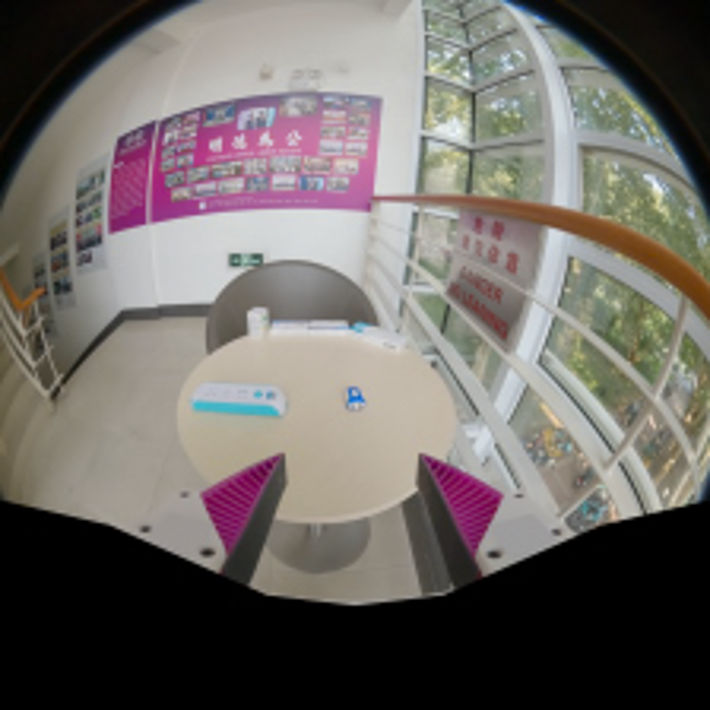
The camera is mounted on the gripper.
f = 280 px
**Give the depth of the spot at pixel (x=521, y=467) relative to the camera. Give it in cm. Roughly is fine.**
49

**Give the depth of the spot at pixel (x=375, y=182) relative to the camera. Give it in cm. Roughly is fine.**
211

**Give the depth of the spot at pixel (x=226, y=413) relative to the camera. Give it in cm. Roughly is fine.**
48

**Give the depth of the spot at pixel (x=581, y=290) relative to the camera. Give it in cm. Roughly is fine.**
116

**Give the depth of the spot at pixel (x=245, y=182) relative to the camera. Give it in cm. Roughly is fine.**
195

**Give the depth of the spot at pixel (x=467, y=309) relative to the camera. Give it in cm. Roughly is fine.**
77

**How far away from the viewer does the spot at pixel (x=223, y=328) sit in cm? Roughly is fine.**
116

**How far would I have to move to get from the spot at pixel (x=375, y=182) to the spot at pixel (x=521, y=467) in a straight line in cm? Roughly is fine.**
240

